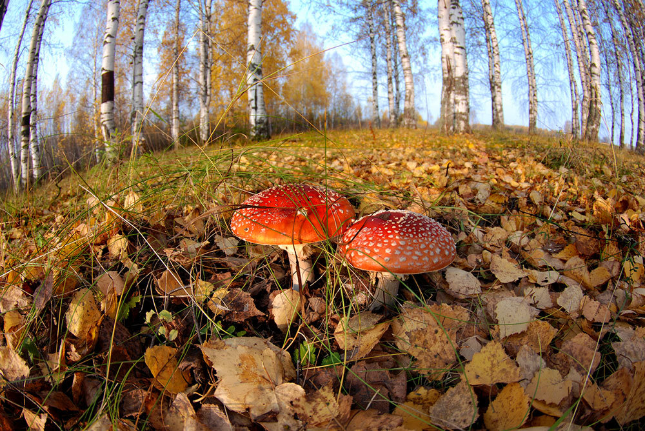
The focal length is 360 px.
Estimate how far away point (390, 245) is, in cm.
30.4
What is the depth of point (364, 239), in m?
0.316
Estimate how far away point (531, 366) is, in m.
0.261
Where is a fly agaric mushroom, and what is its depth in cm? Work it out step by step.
Position in the image: (293, 221)
Edge pixels: (231, 225), (355, 215)
Apparent size = sqrt((355 - 231)^2 + (225 - 215)^2) = 124 px
Actual size: about 11.3 cm
Distance = focal length * actual size / apparent size = 360 * 11.3 / 124 = 32.8 cm
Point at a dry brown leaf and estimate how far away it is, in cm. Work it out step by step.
Position in the image: (248, 373)
Edge pixels: (208, 342), (278, 406)
Apparent size = sqrt((278 - 208)^2 + (406 - 342)^2) = 95 px
Actual size: about 7.1 cm
Distance = focal length * actual size / apparent size = 360 * 7.1 / 95 = 26.9 cm
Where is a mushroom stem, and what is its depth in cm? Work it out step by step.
Position in the image: (299, 263)
Edge pixels: (297, 244), (299, 290)
Apparent size = sqrt((299 - 297)^2 + (290 - 244)^2) = 46 px
Actual size: about 4.7 cm
Distance = focal length * actual size / apparent size = 360 * 4.7 / 46 = 36.8 cm
